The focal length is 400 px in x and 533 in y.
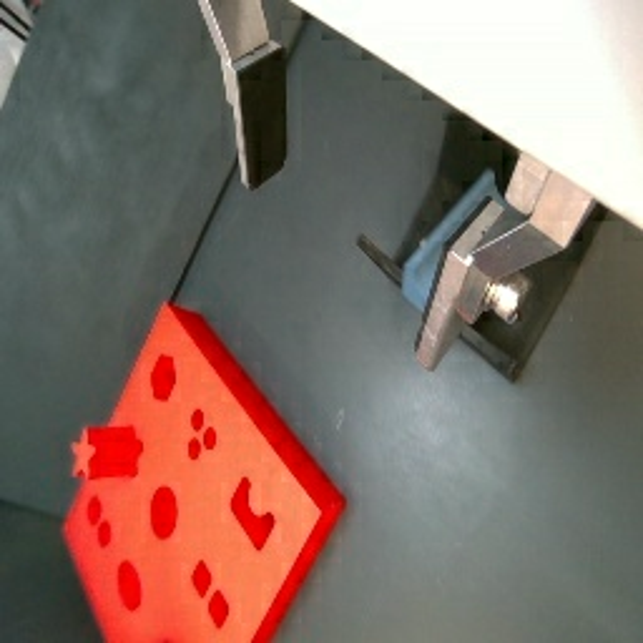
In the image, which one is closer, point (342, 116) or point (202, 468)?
point (202, 468)

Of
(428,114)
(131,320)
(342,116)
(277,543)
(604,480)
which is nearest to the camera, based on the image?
(604,480)

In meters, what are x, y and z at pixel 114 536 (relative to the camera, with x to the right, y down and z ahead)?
(-0.203, 0.162, 0.396)

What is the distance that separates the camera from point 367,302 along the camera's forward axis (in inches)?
13.88

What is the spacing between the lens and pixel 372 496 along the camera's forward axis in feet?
1.078

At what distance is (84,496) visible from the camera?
0.426 m

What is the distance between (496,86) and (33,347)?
0.514 meters

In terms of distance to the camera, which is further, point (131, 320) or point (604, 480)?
point (131, 320)

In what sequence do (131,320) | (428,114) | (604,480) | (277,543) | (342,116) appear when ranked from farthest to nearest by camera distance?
(131,320)
(342,116)
(428,114)
(277,543)
(604,480)

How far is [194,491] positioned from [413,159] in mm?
297

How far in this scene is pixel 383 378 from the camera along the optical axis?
1.108 ft

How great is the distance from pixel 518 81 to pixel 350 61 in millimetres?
367

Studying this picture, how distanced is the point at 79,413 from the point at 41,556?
5.14 inches

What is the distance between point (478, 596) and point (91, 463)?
0.332 meters

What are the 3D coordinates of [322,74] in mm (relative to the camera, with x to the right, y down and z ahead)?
(9, -195, 407)

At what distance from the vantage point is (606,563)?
25.2cm

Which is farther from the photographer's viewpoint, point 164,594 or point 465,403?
point 164,594

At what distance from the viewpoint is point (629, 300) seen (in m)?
0.264

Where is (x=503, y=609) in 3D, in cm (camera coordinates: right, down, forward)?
(13.4, 15.1, 27.5)

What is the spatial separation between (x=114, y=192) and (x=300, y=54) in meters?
0.230

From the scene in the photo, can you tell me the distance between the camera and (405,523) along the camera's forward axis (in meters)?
0.314

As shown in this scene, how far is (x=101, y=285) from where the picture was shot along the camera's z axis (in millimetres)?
441

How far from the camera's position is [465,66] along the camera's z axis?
0.232 ft
